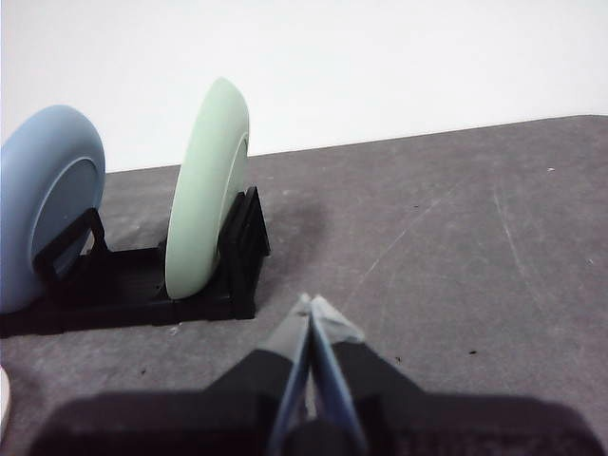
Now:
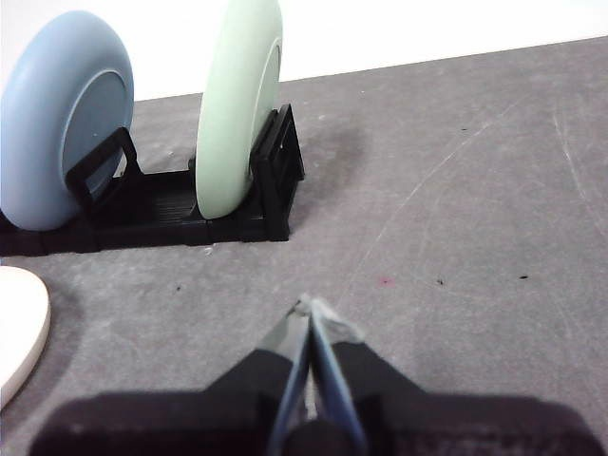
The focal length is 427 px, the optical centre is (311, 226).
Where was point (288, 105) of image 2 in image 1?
[254, 188]
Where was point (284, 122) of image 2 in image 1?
[251, 204]
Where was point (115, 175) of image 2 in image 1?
[82, 253]
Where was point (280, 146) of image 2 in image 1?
[247, 225]
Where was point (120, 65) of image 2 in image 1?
[94, 152]
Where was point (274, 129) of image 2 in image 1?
[241, 211]
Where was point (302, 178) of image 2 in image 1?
[268, 253]
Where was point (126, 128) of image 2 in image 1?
[96, 208]
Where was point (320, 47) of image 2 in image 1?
[284, 126]
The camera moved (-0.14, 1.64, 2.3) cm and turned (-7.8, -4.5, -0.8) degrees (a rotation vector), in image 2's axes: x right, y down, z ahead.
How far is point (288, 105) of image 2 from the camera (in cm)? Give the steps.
In image 1: (254, 188)
Lens distortion: small
Without the rotation = (254, 188) rotated by (7.8, 4.5, 0.8) degrees = (288, 128)
Parallax in y = 128 - 105 = 23 px
Pixels from centre = 128 - 226 = -98 px
Depth = (focal length × move down - pixels from centre × move ahead) / parallax = (427 × 1.64 - (-98) × 2.3) / 23 = (700.28 - (-225.4)) / 23 = 925.68 / 23 = 40.2 cm
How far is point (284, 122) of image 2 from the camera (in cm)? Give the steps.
In image 1: (251, 204)
Lens distortion: small
Without the rotation = (251, 204) rotated by (7.8, 4.5, 0.8) degrees = (285, 145)
Parallax in y = 145 - 122 = 23 px
Pixels from centre = 145 - 226 = -81 px
Depth = (focal length × move down - pixels from centre × move ahead) / parallax = (427 × 1.64 - (-81) × 2.3) / 23 = (700.28 - (-186.3)) / 23 = 886.58 / 23 = 38.5 cm
